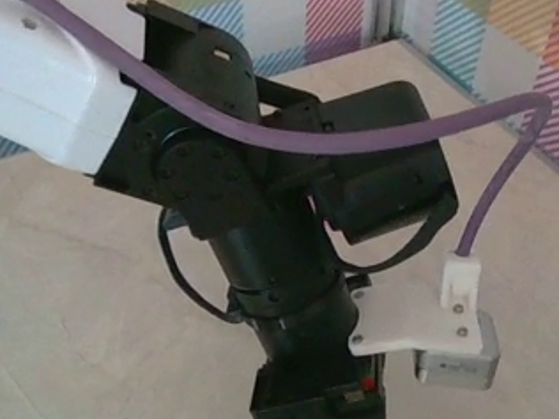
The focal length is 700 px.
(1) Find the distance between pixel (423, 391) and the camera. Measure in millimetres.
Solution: Estimated at 524 mm.
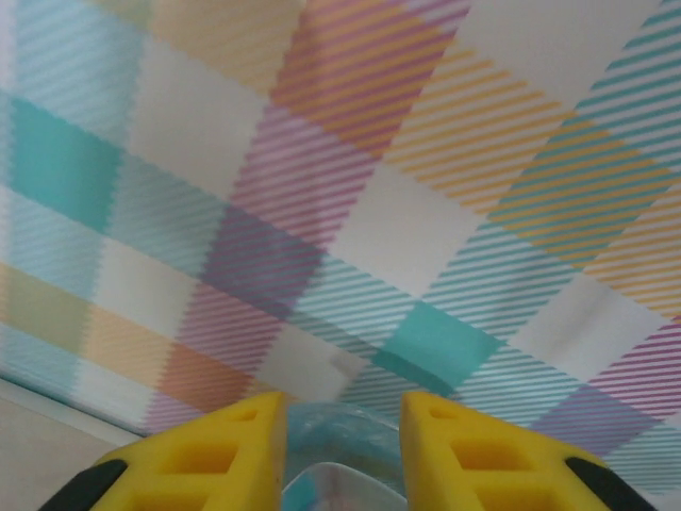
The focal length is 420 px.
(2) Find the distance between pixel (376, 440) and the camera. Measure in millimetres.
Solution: Estimated at 323 mm.
